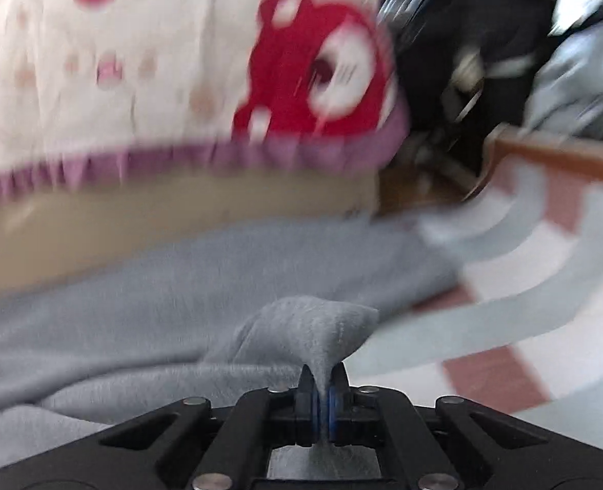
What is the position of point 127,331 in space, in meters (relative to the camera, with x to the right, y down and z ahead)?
(-0.189, 0.088, 0.365)

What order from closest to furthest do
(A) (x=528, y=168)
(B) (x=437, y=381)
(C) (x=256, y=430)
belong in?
(C) (x=256, y=430) → (B) (x=437, y=381) → (A) (x=528, y=168)

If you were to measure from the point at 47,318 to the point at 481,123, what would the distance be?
2.086 ft

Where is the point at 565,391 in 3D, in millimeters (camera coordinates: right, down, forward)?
(191, 101, 205)

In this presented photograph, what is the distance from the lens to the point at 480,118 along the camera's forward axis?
434mm

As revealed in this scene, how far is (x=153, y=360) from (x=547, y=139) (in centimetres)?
43.8

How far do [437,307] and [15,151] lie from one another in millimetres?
592

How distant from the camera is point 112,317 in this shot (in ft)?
1.294

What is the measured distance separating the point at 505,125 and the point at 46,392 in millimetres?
594

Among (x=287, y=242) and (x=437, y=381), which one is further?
(x=287, y=242)

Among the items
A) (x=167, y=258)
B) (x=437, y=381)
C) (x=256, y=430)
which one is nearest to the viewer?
(x=256, y=430)

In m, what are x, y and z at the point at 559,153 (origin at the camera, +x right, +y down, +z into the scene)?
(0.243, -0.095, 0.289)

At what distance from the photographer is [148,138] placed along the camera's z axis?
43.0 centimetres

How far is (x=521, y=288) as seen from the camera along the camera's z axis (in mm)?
317

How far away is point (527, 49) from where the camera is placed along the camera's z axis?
12.17 inches

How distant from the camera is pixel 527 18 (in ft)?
0.972

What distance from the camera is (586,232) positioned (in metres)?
0.266

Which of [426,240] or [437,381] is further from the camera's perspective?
[426,240]

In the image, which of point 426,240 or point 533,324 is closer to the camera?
point 533,324

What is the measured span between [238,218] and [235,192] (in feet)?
0.121

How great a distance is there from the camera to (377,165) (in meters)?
0.418

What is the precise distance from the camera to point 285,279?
1.276 feet

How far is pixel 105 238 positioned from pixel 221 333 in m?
0.289
